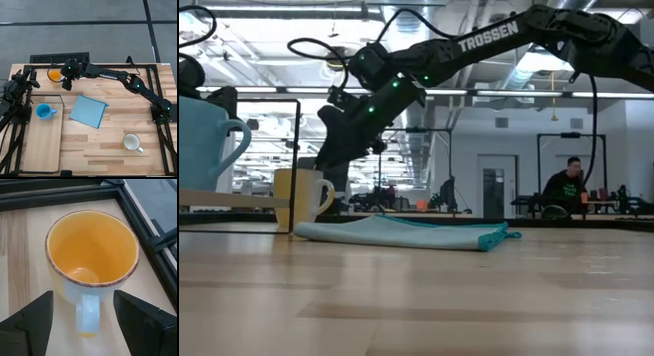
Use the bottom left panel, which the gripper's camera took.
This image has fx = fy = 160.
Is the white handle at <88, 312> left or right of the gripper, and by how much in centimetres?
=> 0.7 right
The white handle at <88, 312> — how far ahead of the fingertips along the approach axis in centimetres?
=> 2.1
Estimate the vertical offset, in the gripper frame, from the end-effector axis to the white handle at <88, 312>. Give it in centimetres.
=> 2.9 down
